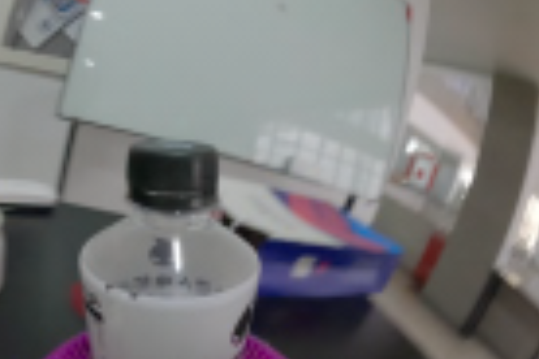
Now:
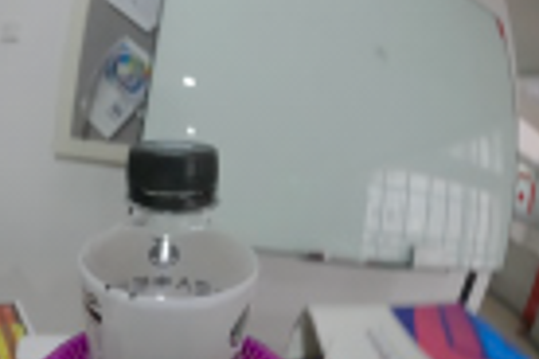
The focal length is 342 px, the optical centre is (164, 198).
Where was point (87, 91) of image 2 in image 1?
[23, 8]
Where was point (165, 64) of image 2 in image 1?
out of view
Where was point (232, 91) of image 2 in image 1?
[155, 16]
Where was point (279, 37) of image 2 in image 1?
out of view
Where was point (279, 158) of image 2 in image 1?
[184, 71]
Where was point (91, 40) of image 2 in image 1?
out of view
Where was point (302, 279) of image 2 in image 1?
hidden
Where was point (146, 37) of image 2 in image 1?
out of view
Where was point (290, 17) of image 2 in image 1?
out of view
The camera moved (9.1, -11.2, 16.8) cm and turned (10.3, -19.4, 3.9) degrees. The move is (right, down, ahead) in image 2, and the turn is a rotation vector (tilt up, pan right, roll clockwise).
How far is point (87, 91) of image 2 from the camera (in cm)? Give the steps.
Match in image 1: (23, 8)
Lens distortion: too large to triangulate
Depth: about 110.5 cm
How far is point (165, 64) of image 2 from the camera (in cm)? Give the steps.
Match in image 1: out of view, so can't triangulate
Depth: about 70.1 cm
